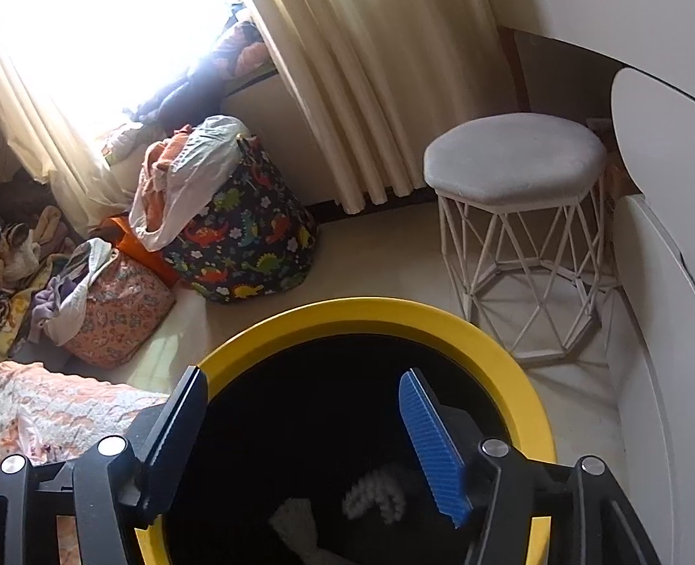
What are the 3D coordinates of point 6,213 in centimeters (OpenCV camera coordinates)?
(-164.9, -34.9, 115.6)

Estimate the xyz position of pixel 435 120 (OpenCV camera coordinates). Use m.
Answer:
(0.290, -0.505, 1.046)

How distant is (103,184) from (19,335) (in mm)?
836

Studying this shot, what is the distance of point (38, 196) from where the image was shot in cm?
132.3

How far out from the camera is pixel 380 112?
102.2 cm

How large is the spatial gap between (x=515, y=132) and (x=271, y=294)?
3.106 feet

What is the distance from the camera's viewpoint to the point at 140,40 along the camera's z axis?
159.5 cm

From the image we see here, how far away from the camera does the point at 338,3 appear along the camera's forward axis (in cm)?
79.9

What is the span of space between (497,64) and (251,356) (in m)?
1.063

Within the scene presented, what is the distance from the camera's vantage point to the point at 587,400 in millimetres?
597

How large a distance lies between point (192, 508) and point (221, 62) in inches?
52.93

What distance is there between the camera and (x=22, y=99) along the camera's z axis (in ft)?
3.271

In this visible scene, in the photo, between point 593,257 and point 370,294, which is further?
point 370,294

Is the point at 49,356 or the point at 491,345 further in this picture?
the point at 49,356

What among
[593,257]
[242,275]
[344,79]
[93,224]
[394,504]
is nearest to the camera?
[394,504]

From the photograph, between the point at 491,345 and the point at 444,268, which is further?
the point at 444,268

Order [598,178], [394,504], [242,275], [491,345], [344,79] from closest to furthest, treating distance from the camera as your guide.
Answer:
[491,345]
[394,504]
[598,178]
[344,79]
[242,275]

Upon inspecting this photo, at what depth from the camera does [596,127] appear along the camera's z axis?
2.566 feet

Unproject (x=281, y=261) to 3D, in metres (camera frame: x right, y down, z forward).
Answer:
(-0.215, -0.070, 1.176)

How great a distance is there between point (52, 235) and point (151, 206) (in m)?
0.915

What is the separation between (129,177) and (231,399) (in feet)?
5.416

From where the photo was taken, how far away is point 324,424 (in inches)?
11.48

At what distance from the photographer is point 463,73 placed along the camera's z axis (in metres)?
0.873
